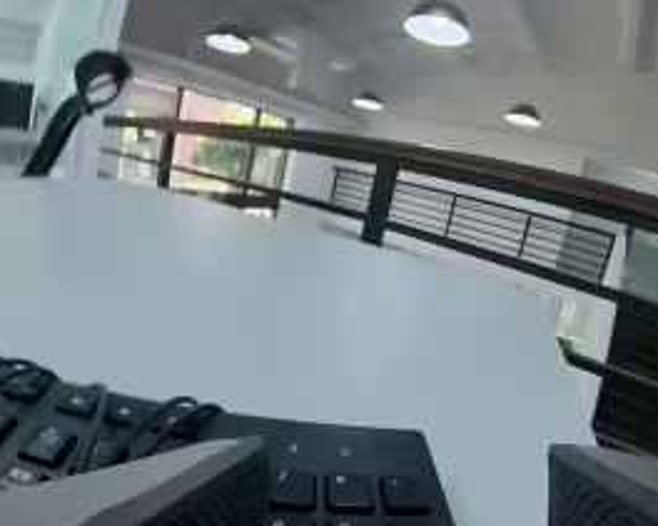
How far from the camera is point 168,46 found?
464.8 centimetres

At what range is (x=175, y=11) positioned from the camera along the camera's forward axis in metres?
4.50

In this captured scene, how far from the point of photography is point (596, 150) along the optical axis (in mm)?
4788

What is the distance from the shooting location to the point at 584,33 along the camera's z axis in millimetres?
3694

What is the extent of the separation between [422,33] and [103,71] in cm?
237.5

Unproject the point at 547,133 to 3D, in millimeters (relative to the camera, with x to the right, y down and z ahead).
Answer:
(3415, -2109, 5183)

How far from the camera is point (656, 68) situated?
3.69 m

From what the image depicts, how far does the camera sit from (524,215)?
5593 millimetres

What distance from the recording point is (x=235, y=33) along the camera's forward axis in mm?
3887

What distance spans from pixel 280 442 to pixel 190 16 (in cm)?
600.5

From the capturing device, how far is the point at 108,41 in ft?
6.36

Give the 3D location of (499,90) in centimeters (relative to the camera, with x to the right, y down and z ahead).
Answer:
(269.6, -283.9, 539.1)

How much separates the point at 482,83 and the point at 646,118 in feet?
8.77

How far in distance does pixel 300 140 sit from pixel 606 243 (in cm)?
577.6

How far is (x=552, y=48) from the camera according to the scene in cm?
429.3

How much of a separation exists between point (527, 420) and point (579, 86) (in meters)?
6.36

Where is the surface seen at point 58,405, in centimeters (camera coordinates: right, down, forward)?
(-9.3, 4.7, 11.5)

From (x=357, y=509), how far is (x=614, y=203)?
0.81 metres
